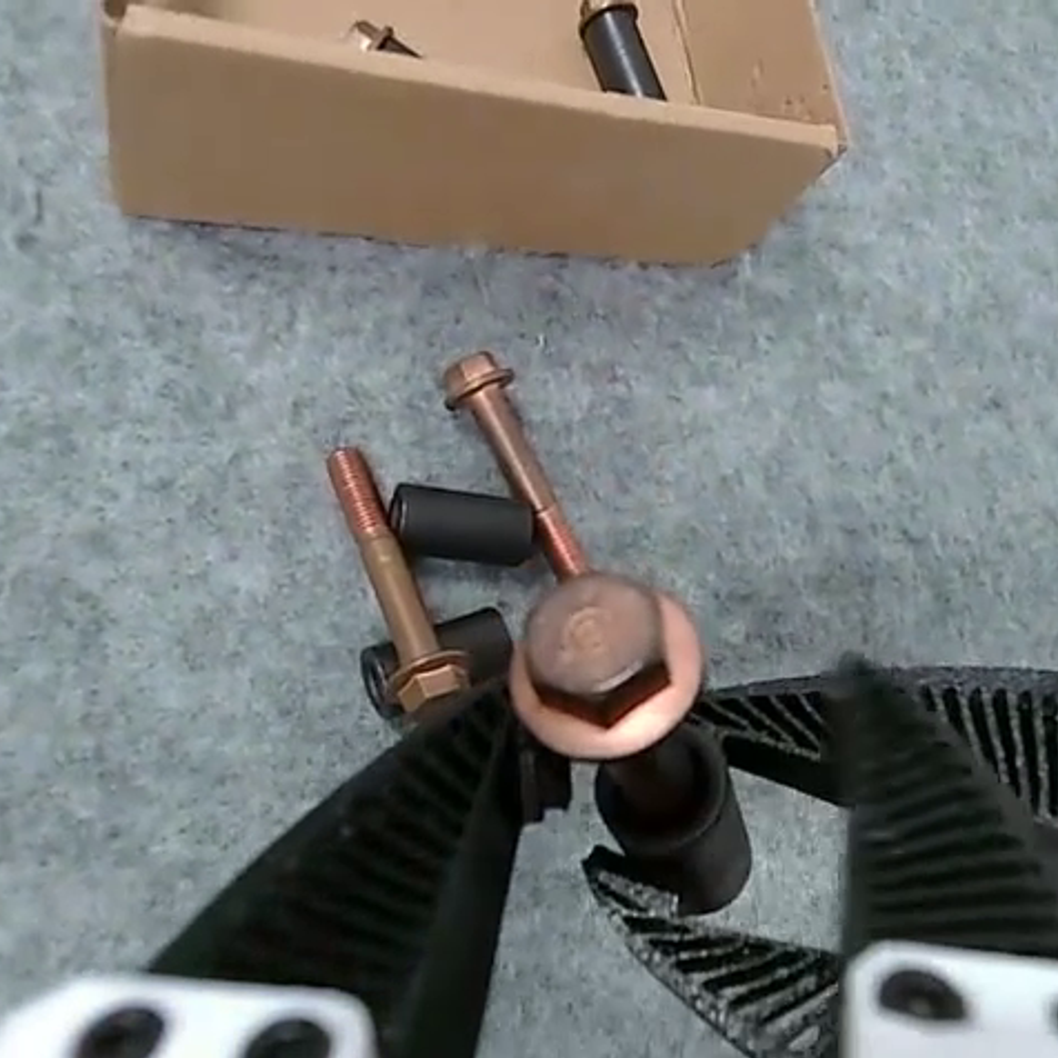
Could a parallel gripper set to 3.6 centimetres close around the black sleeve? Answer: Yes.
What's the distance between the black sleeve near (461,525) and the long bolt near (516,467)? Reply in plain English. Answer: The distance from the black sleeve to the long bolt is 2.6 centimetres.
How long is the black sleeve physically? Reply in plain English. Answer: Judging from the image, the black sleeve is about 3.6 centimetres long.
